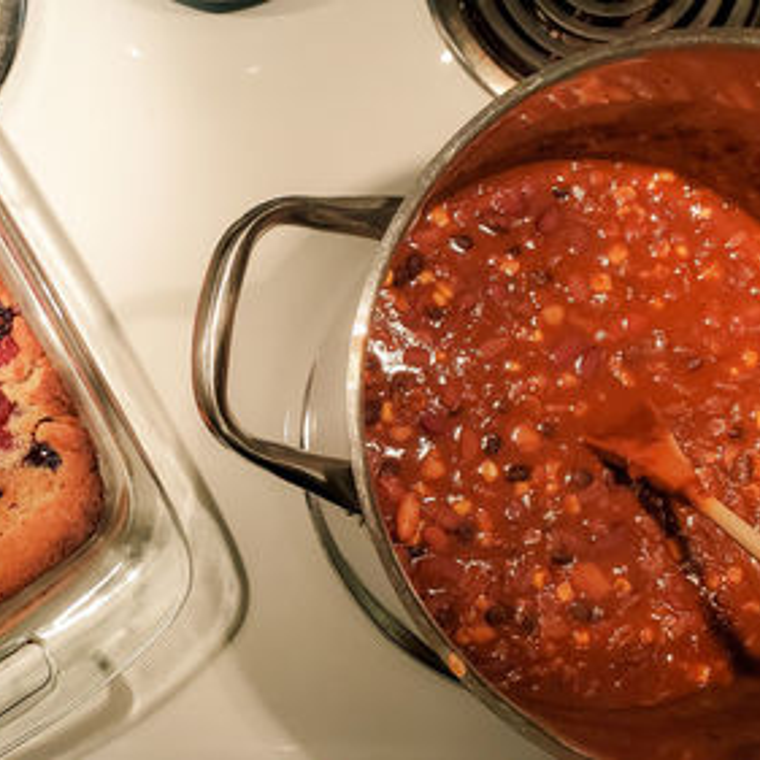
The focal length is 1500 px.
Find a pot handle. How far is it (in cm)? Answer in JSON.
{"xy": [223, 331], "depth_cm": 55.2}
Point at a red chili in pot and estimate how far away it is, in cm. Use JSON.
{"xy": [550, 377], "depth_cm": 60.6}
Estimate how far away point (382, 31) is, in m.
0.67
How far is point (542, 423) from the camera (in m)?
0.60
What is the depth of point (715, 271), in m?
0.62
